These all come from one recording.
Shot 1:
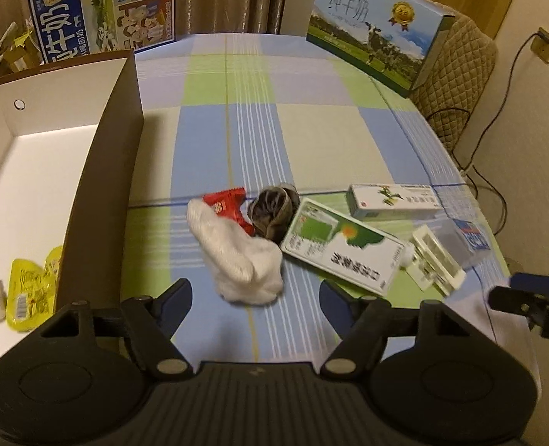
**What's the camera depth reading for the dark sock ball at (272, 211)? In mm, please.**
268 mm.

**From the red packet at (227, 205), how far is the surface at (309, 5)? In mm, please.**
1024 mm.

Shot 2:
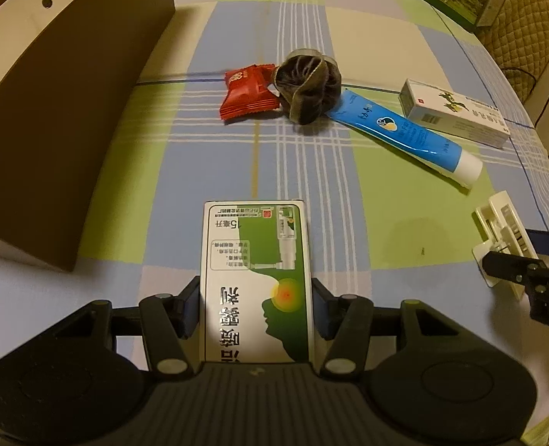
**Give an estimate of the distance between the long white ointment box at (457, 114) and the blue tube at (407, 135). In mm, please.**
65 mm.

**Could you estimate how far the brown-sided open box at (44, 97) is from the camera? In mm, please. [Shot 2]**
109 mm.

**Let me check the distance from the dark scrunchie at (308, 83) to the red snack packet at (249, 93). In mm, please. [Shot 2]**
51 mm.

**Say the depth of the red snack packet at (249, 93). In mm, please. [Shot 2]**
205 mm.

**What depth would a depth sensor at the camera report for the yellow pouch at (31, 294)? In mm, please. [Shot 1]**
201 mm.

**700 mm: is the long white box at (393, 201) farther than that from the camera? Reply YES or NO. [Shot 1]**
NO.

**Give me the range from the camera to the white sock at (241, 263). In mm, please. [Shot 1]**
200 mm.

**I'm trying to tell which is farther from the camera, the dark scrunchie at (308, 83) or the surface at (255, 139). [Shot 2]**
The surface at (255, 139).

